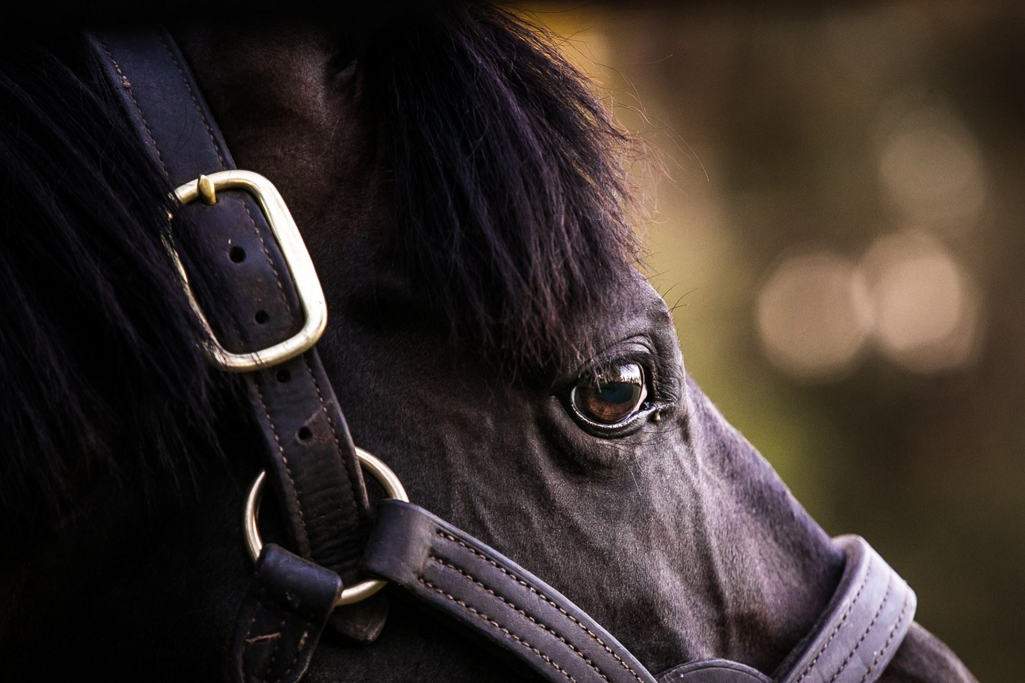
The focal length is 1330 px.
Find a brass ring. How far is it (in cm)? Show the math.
Pixel: (373, 470)
Endpoints: (246, 536), (408, 501)
Size in the image = √((408 - 246)² + (536 - 501)²) = 166 px
Actual size ≈ 4.6 cm
Distance from the camera = focal length × actual size / size in the image = 1330 × 4.6 / 166 = 36.9 cm
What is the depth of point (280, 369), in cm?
37.4
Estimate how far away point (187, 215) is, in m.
0.37
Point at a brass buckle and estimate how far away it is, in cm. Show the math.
Pixel: (291, 260)
Endpoints: (235, 170), (281, 362)
Size in the image = √((281 - 235)² + (362 - 170)²) = 197 px
Actual size ≈ 5.6 cm
Distance from the camera = focal length × actual size / size in the image = 1330 × 5.6 / 197 = 37.8 cm
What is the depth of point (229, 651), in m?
0.36
